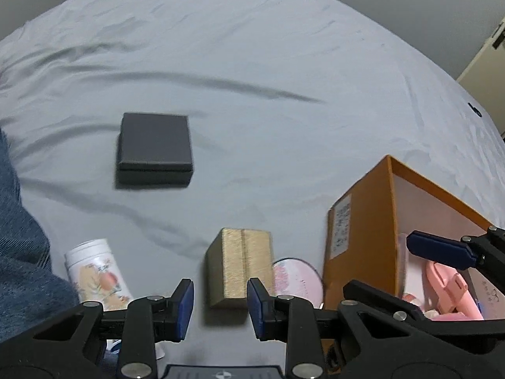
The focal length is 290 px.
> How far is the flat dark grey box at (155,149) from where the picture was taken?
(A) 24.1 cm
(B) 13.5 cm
A
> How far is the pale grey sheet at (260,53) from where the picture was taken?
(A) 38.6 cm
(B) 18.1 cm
A
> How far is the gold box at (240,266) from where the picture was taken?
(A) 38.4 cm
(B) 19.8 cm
B
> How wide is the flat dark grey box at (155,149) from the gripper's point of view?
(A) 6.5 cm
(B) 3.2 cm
A
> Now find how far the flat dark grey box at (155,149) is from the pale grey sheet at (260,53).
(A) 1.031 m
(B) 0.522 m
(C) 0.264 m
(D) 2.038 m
C
